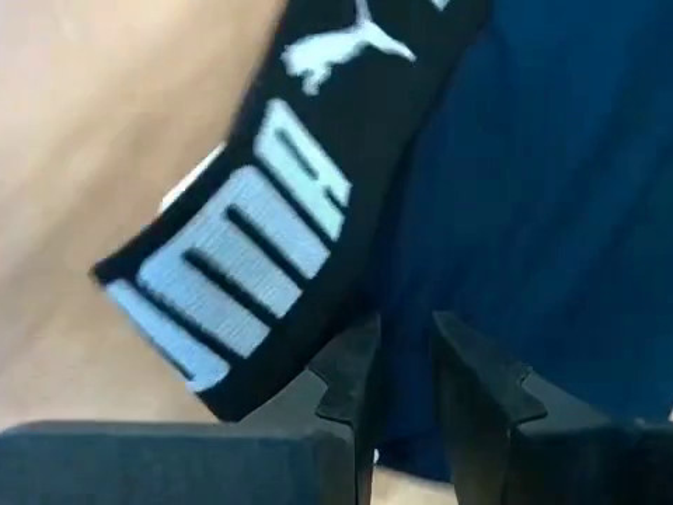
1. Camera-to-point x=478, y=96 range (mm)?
~118 mm.
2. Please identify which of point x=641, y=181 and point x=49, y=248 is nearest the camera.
Point x=49, y=248.
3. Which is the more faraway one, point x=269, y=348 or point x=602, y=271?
Point x=602, y=271.
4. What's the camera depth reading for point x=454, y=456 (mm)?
~82 mm.
